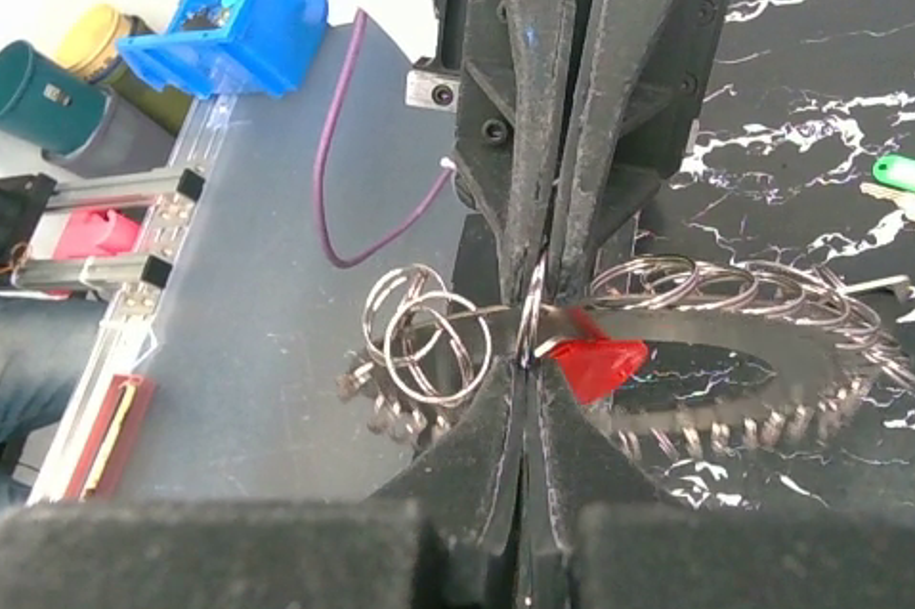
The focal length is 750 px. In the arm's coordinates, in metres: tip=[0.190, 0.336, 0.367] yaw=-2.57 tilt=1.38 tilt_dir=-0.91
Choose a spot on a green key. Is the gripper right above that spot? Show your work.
Green key: pixel (914, 176)
Where the gripper would land: (790, 574)
Gap right in the image: about 0.115 m
Gap up in the image: about 0.236 m
Image right, in the arm's axes = (cos(yaw), sin(yaw)) = (cos(-2.57), sin(-2.57)) = (-0.841, -0.541)
Image up, in the arm's axes = (-sin(yaw), cos(yaw)) = (0.541, -0.841)
Move = gap right * image right + gap up * image up = 0.115 * (-0.841, -0.541) + 0.236 * (0.541, -0.841) = (0.031, -0.261) m
New position = tip + move = (0.190, 0.336) + (0.031, -0.261) = (0.221, 0.075) m
Distance to move = sqrt(0.031^2 + (-0.261)^2) = 0.263 m
Lined up (within 0.02 m)? 0.263 >= 0.02, so no
